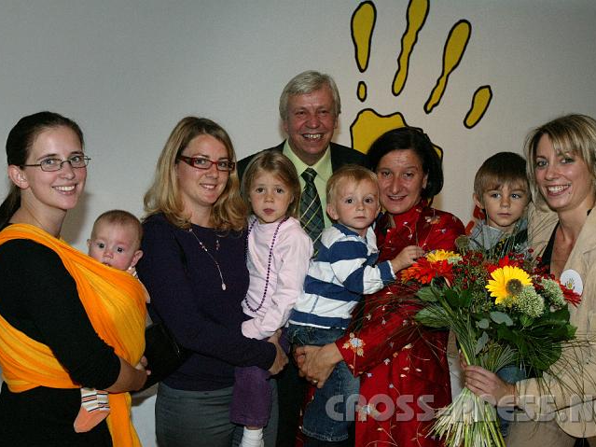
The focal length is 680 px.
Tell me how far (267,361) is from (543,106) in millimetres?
3424

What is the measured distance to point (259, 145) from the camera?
4412mm

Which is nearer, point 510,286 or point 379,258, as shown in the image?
point 510,286

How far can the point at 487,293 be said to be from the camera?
6.94 feet

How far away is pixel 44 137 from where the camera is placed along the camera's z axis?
213 centimetres

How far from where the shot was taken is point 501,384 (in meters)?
2.21

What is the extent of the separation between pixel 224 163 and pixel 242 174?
639 millimetres

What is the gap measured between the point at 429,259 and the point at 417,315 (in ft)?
0.63

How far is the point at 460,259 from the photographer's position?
2.23 m

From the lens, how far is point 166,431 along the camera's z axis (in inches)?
101

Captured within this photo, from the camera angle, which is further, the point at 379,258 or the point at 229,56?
the point at 229,56

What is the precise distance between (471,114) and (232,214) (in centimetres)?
280

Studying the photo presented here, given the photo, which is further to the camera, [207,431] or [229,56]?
[229,56]

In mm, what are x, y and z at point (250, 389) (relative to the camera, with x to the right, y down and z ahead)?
(-177, 619, 2556)

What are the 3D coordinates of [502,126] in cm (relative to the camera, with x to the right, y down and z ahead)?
(149, -71, 497)

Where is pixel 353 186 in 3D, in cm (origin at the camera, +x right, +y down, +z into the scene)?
(22, -15, 276)

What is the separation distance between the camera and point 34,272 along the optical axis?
76.8 inches

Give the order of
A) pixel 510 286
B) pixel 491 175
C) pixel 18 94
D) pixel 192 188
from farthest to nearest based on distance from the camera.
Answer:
pixel 18 94 > pixel 491 175 > pixel 192 188 > pixel 510 286

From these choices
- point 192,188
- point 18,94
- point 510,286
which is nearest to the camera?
point 510,286

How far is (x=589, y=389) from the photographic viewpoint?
2237mm

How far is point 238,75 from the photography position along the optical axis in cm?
434

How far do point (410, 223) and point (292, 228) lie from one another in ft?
1.63

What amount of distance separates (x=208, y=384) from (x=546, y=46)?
3779 millimetres
